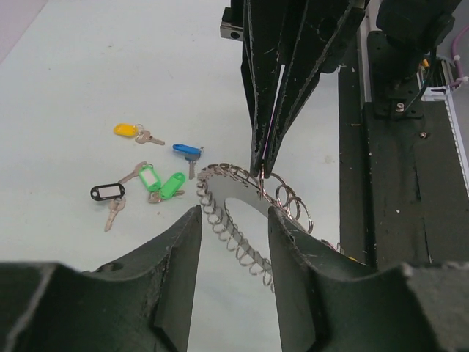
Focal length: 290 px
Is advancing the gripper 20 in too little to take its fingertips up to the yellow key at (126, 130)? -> no
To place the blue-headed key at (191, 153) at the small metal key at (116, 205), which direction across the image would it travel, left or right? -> left
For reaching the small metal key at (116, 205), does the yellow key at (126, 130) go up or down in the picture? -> down
